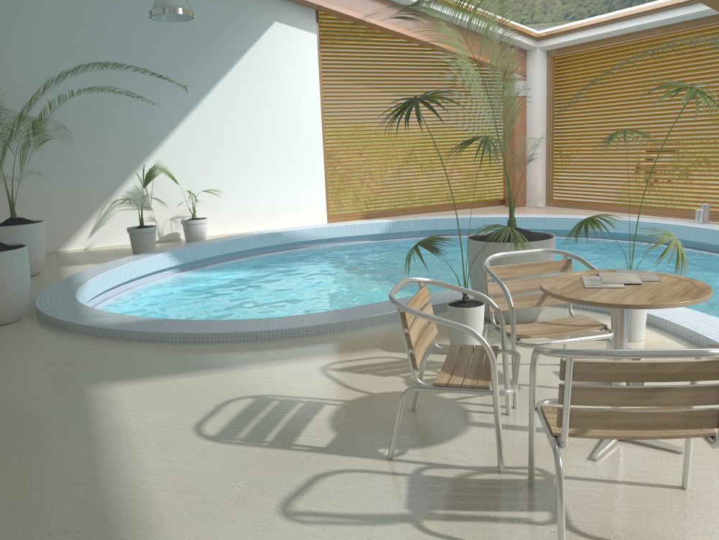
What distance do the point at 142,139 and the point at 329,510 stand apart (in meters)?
8.63

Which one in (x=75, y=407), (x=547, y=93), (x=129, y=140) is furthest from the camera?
(x=547, y=93)

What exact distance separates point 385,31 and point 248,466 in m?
9.90

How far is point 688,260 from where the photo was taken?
8.16 m

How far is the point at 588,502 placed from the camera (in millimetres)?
2433

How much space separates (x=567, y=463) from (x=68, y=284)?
5674mm

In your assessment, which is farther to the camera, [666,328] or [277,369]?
[666,328]

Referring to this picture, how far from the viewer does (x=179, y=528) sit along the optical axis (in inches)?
94.3

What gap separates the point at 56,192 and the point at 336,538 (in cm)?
870

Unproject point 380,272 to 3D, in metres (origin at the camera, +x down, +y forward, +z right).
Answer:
(0.03, 8.35, 0.27)

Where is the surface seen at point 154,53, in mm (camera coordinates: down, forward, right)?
(-3308, 9787, -3137)

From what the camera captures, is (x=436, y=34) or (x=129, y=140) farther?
(x=436, y=34)

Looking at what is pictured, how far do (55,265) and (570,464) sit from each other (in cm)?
761

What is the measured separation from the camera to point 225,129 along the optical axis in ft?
34.3

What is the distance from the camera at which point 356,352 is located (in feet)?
14.2

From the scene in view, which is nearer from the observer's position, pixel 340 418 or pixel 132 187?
pixel 340 418

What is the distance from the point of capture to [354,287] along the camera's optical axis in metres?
7.52

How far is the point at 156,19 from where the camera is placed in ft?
24.5

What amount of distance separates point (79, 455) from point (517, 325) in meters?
2.33

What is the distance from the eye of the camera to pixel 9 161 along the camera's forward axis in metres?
9.16

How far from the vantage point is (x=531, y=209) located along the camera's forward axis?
1249 cm

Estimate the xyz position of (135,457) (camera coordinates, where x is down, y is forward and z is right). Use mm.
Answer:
(871, 2977, -1043)

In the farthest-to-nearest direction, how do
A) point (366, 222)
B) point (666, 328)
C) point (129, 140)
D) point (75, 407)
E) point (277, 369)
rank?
point (366, 222)
point (129, 140)
point (666, 328)
point (277, 369)
point (75, 407)
